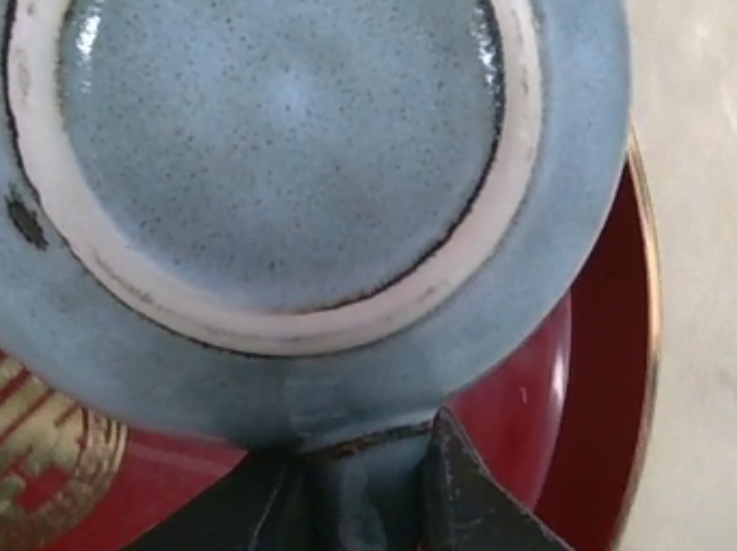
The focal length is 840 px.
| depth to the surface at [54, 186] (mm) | 82 |
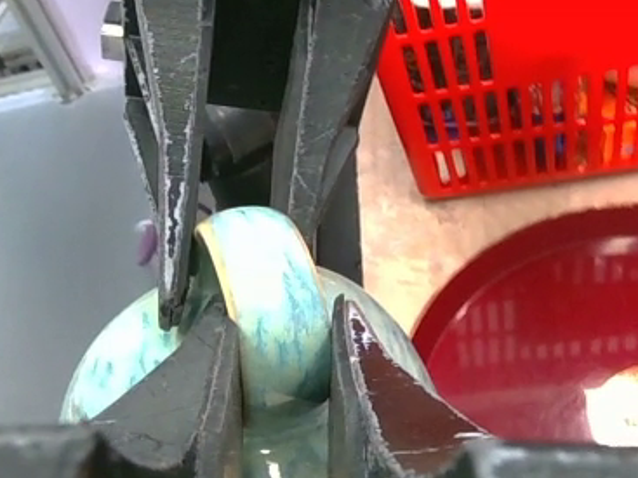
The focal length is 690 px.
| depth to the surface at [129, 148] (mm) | 709 |
